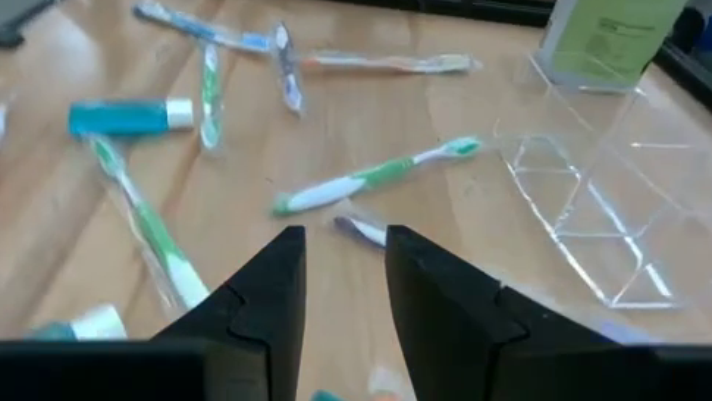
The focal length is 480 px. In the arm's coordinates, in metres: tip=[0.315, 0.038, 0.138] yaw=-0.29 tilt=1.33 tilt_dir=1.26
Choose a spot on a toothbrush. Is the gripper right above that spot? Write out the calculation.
Toothbrush: at (291, 203)
Going straight down, the gripper lands: below the picture
Error right in the picture ≈ -0.004 m
Error up in the picture ≈ 0.169 m
Picture right, in the arm's axes = (cos(yaw), sin(yaw)) = (cos(-0.29), sin(-0.29)) = (0.958, -0.286)
Picture up, in the arm's axes = (-sin(yaw), cos(yaw)) = (0.286, 0.958)
Move = error right × picture right + error up × picture up = -0.004 × (0.958, -0.286) + 0.169 × (0.286, 0.958) = (0.045, 0.163) m
Target = tip + move = (0.315, 0.038) + (0.045, 0.163) = (0.360, 0.201) m
Length of the move = √(0.045² + 0.163²) = 0.169 m
Lined up (within 0.02 m)? 0.169 ≥ 0.02, so no
